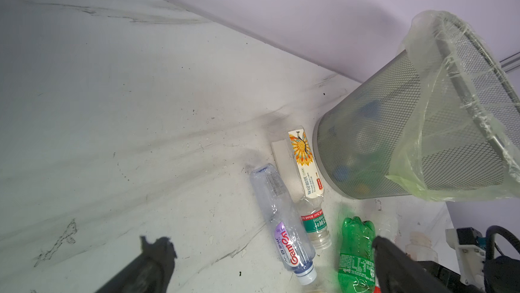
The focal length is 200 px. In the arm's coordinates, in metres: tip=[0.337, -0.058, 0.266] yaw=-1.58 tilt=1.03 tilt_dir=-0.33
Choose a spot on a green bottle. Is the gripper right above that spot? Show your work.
Green bottle: pixel (357, 281)
Spot straight below the gripper: (194, 247)
Error right in the image: about 0.264 m
Error up in the image: about -0.048 m
Image right, in the arm's axes = (cos(yaw), sin(yaw)) = (cos(-1.58), sin(-1.58)) = (-0.009, -1.000)
Image up, in the arm's axes = (-sin(yaw), cos(yaw)) = (1.000, -0.009)
Move = error right * image right + error up * image up = 0.264 * (-0.009, -1.000) + (-0.048) * (1.000, -0.009) = (-0.050, -0.264) m
Target = tip + move = (0.337, -0.058) + (-0.050, -0.264) = (0.287, -0.322) m
Length of the move = sqrt((-0.050)^2 + (-0.264)^2) = 0.269 m
Lined up (within 0.02 m)? 0.269 >= 0.02, so no
